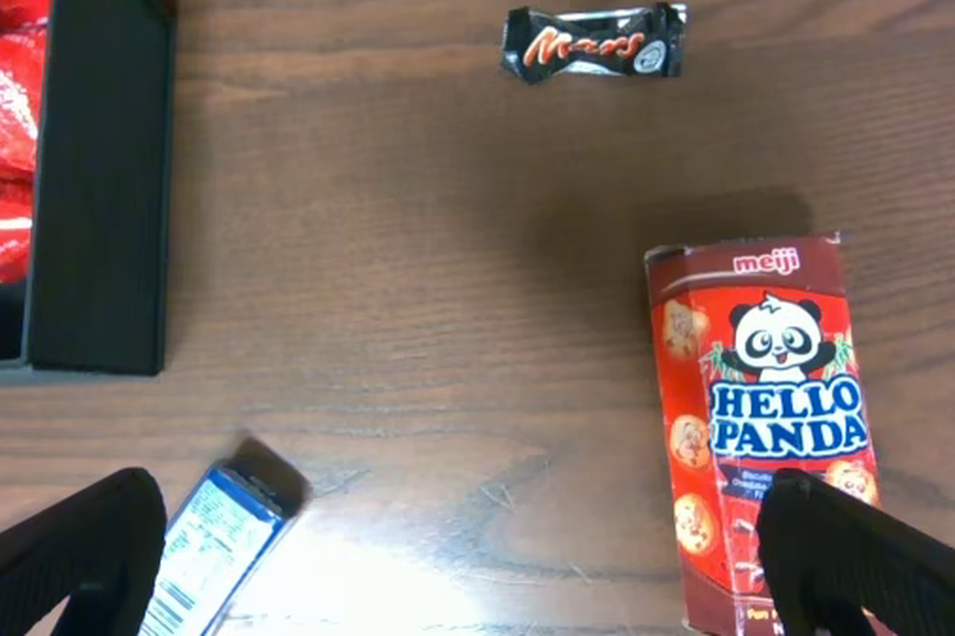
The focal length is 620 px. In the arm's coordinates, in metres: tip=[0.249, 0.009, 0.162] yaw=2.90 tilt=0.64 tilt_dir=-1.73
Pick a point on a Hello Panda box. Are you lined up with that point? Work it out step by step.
Hello Panda box: at (763, 408)
Where the gripper would land, going straight down: (483, 458)
Error right in the image ~ 0.102 m
Error up in the image ~ 0.021 m
Image right, in the arm's axes = (cos(yaw), sin(yaw)) = (cos(2.90), sin(2.90)) = (-0.971, 0.239)
Image up, in the arm's axes = (-sin(yaw), cos(yaw)) = (-0.239, -0.971)
Move = error right * image right + error up * image up = 0.102 * (-0.971, 0.239) + 0.021 * (-0.239, -0.971) = (-0.104, 0.004) m
New position = tip + move = (0.249, 0.009) + (-0.104, 0.004) = (0.145, 0.013) m
Distance to move = sqrt((-0.104)**2 + 0.004**2) = 0.104 m
Lined up (within 0.02 m)? 0.104 >= 0.02, so no
